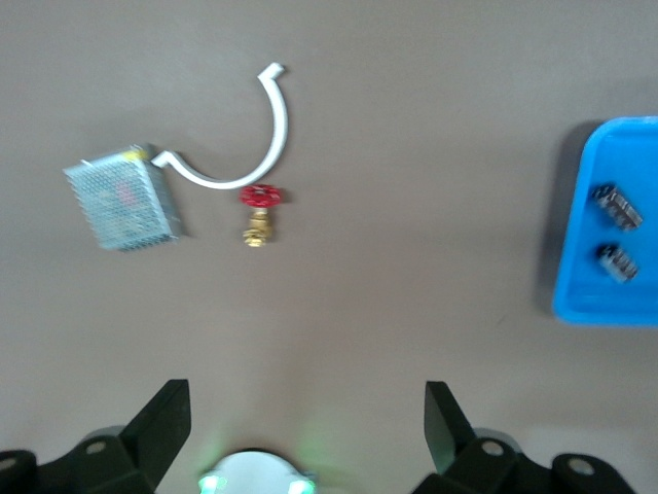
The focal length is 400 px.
Taking depth into account, the point at (x=270, y=338) and the point at (x=327, y=178) are 10.1 inches apart.
The distance between the lens and the point at (x=376, y=133) is 19.4 inches.
The range from the camera to the point at (x=113, y=133) is 20.1 inches.
The distance between the lens and the point at (x=327, y=178) is 20.3 inches.
The point at (x=525, y=410) lies at roughly 24.5 inches from the camera.
